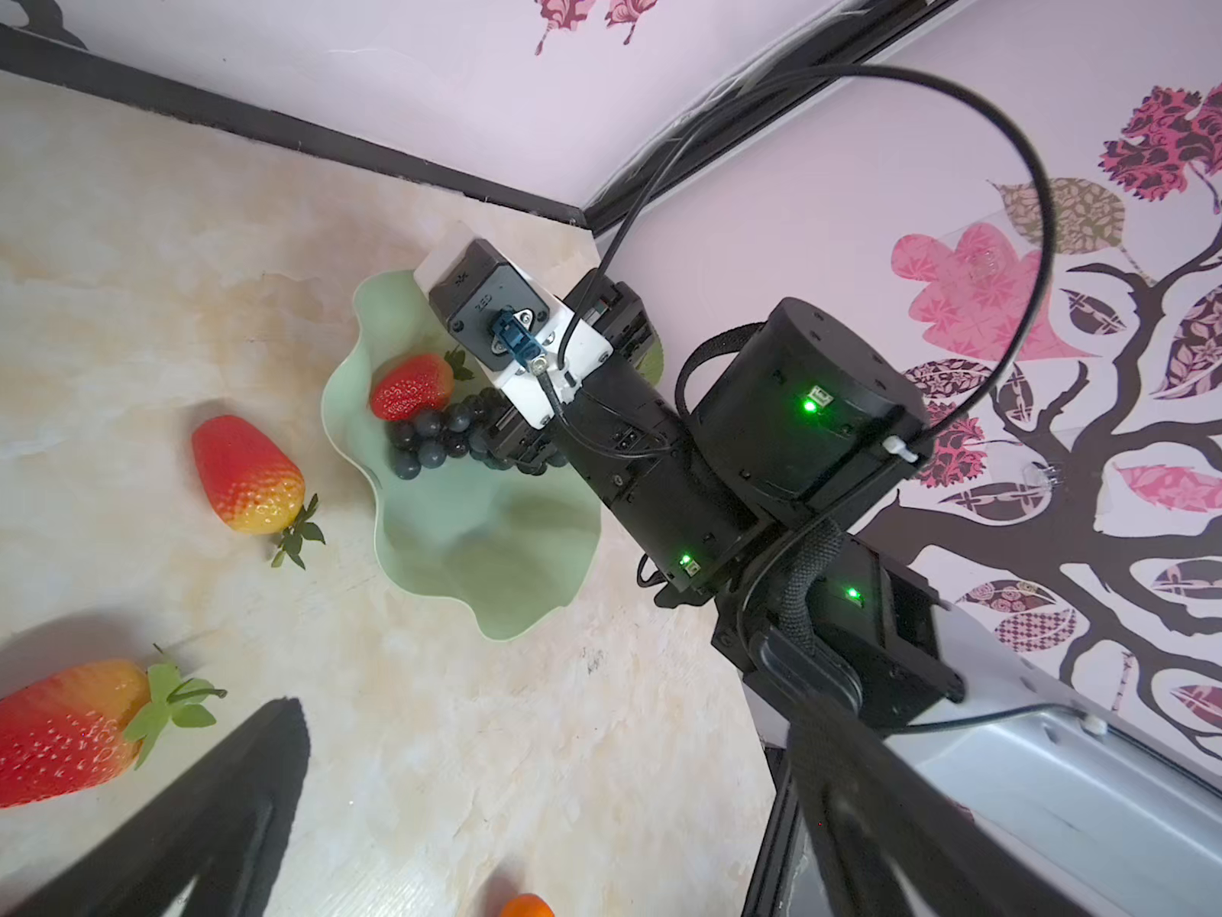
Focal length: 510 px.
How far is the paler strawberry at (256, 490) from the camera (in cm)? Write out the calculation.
Real size ≈ 7.2 cm
Endpoints: (196, 429), (306, 540)
Size in the image = √((306 - 196)² + (540 - 429)²) = 156 px
Depth = focal length × real size / size in the image = 510 × 7.2 / 156 = 23.5 cm
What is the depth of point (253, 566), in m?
0.259
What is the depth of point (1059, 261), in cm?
47.2
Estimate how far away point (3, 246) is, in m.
0.218
